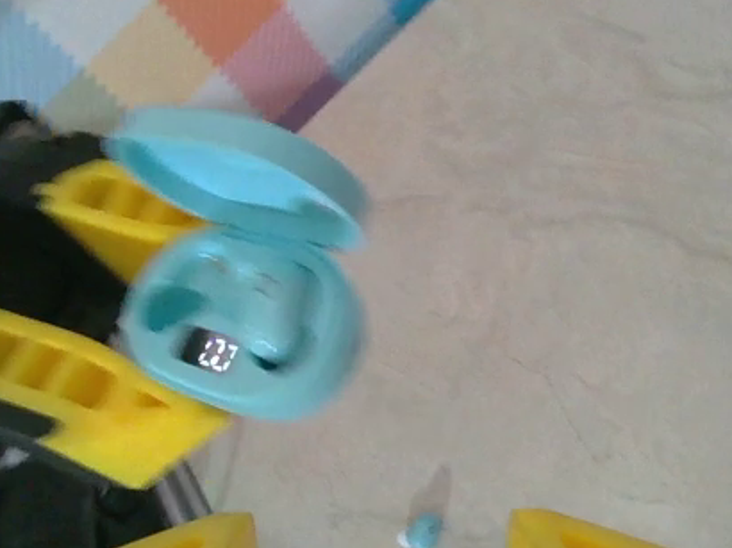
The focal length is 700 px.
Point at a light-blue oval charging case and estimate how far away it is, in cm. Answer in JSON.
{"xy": [243, 316], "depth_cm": 15.1}
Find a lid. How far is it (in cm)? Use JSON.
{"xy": [240, 172], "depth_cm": 14.0}
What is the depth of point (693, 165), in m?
0.455
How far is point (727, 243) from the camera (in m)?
0.418
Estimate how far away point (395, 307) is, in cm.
51.6
